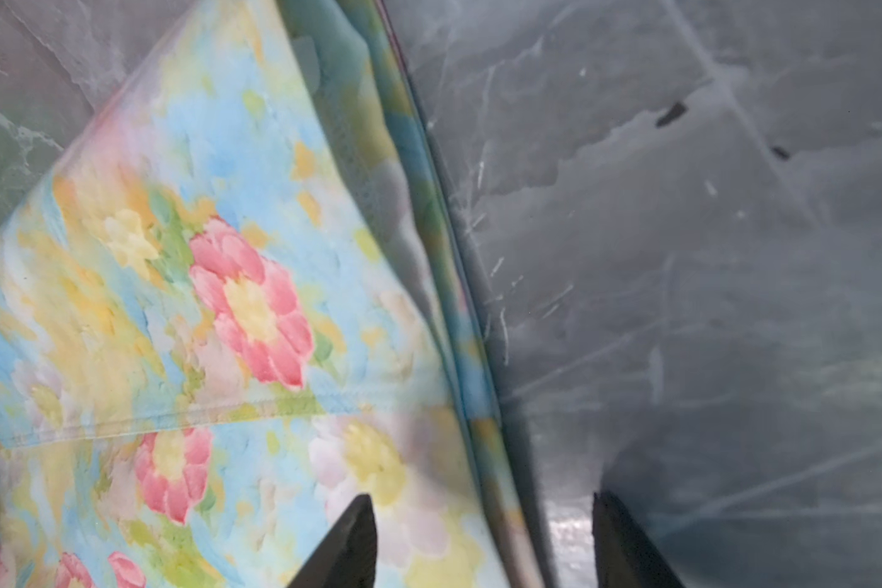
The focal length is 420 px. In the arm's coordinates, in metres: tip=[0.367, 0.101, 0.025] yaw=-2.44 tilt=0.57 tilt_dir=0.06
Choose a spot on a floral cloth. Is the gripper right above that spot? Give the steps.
Floral cloth: at (208, 275)
Going straight down, the gripper lands at: (508, 489)
Gap right in the image ≈ -0.098 m
Gap up in the image ≈ 0.045 m
Image right, in the arm's axes = (cos(yaw), sin(yaw)) = (cos(-2.44), sin(-2.44)) = (-0.764, -0.645)
Image up, in the arm's axes = (-sin(yaw), cos(yaw)) = (0.645, -0.764)
Move = gap right × image right + gap up × image up = -0.098 × (-0.764, -0.645) + 0.045 × (0.645, -0.764) = (0.104, 0.029) m
New position = tip + move = (0.367, 0.101) + (0.104, 0.029) = (0.471, 0.130) m
Distance to move = √(0.104² + 0.029²) = 0.108 m
Lined up (within 0.02 m)? 0.108 ≥ 0.02, so no
